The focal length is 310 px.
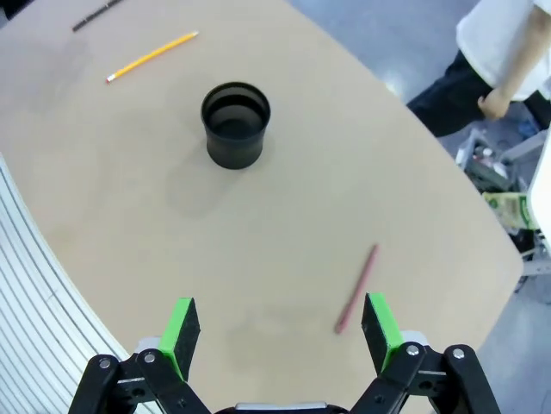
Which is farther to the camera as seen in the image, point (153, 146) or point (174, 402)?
point (153, 146)

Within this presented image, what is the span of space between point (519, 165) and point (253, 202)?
1.941m

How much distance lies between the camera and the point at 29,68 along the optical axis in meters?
0.428

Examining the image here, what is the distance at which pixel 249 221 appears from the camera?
433 mm

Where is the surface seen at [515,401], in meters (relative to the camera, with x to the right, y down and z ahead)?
(1.669, 1.305, 1.406)

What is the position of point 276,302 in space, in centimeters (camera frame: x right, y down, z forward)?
(0.1, 12.0, 41.6)

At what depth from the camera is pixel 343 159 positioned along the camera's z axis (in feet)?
1.545

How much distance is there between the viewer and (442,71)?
68.96 inches

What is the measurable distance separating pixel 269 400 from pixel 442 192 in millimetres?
432

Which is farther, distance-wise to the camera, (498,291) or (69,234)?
(498,291)

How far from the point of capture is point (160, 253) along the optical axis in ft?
1.337

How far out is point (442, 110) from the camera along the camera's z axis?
0.953 metres

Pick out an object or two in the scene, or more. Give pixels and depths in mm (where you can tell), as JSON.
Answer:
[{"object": "yellow pencil", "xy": [151, 56], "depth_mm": 459}, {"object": "brownish-red pen", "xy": [359, 290]}]

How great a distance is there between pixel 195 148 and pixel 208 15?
280 mm

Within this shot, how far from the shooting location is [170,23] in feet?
1.582

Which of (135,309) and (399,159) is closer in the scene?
(135,309)

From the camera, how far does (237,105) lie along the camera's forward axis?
41.2 cm

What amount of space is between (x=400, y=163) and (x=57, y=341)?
719 millimetres
